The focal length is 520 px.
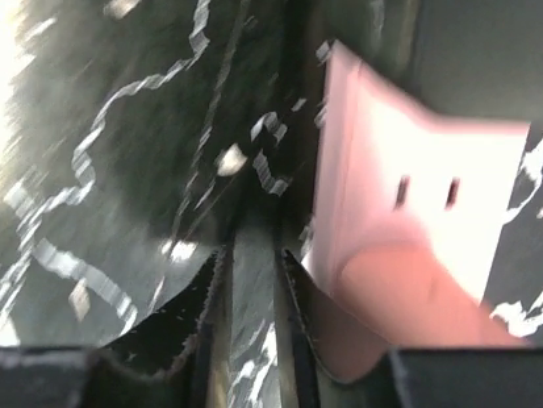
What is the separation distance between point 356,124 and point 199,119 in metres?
0.043

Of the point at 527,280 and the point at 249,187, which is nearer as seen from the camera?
the point at 249,187

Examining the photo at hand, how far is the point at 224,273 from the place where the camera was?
14.4cm

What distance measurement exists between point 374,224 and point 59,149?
0.302 ft

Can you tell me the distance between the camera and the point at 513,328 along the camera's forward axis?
0.601 feet

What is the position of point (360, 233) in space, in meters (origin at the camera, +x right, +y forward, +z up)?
(0.027, 0.156, -0.009)

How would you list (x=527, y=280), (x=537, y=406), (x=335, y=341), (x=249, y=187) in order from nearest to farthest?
1. (x=537, y=406)
2. (x=335, y=341)
3. (x=249, y=187)
4. (x=527, y=280)

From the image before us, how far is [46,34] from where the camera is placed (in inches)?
4.94

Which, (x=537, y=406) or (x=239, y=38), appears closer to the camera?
(x=537, y=406)

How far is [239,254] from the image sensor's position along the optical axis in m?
0.159

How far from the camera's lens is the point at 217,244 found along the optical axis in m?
0.156

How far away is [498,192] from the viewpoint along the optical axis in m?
0.156

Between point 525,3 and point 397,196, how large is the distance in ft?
0.200

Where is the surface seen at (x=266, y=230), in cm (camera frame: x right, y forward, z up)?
(-0.2, 15.6, -0.8)

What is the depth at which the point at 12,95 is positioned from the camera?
131mm

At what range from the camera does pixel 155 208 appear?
0.489ft

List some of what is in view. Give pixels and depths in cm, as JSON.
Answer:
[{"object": "plug", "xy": [417, 200], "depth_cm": 15.2}]

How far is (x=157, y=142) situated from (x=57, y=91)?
0.029m
